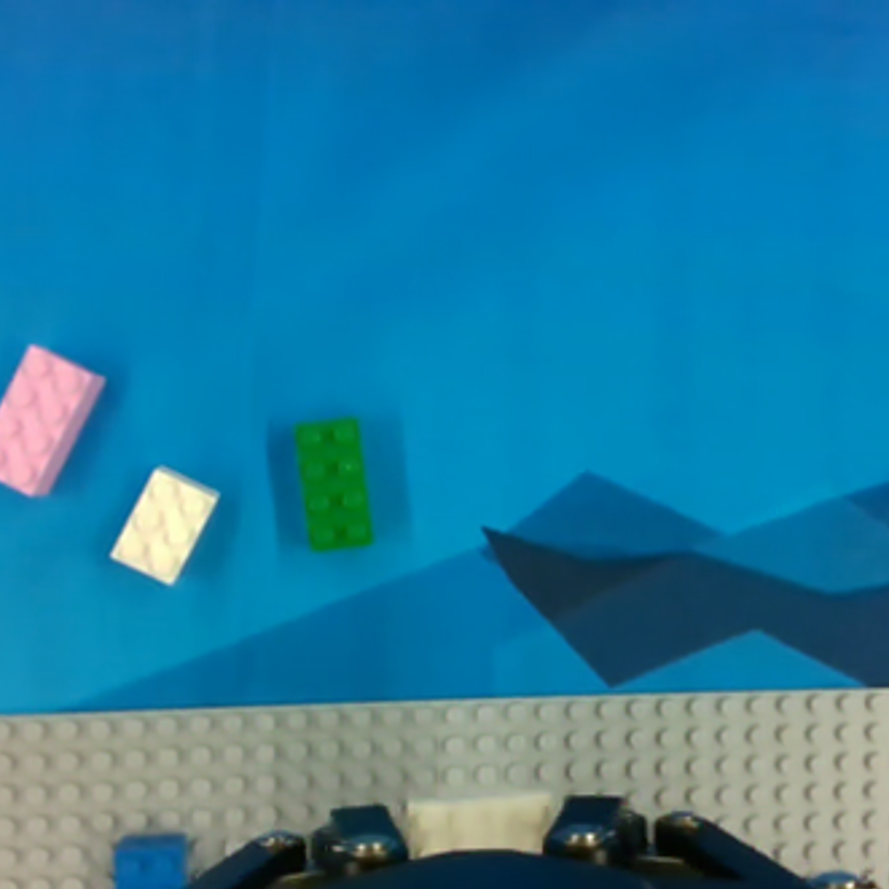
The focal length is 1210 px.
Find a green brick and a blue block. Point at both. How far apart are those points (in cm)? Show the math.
Green brick: pixel (326, 441), depth ~ 29.4 cm
Blue block: pixel (151, 858), depth ~ 29.5 cm
Difference in the image plane ~ 10.9 cm
Depth difference = 29.5 - 29.4 = 0.1 cm
Straight-line distance = sqrt(difference in the image plane**2 + depth difference**2) = sqrt(10.9**2 + 0.1**2) = 10.9 cm
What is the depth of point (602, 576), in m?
0.313
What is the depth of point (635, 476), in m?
0.311
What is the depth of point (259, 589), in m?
0.306
